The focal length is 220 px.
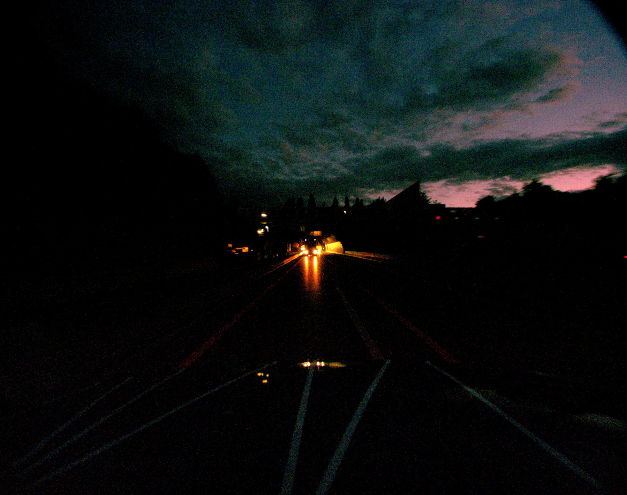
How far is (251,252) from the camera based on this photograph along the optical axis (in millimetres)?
27005

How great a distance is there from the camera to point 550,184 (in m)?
46.9

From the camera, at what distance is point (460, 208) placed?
131 ft

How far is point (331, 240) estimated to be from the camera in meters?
68.6

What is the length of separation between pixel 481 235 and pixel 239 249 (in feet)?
63.5

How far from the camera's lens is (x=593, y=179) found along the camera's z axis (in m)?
36.2

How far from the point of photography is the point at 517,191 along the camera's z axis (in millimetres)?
48601

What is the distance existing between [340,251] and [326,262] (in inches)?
1123

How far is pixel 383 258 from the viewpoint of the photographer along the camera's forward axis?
66.0 ft

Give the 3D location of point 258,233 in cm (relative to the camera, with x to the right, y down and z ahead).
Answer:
(-1205, -350, 4745)

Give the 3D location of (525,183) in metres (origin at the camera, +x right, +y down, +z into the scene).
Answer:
(46.03, -14.47, 48.10)

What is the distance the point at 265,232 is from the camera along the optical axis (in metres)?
45.0

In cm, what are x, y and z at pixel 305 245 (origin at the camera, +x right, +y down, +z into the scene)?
(-193, -93, 4529)

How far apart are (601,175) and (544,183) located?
8.02 meters

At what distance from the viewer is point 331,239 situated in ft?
220
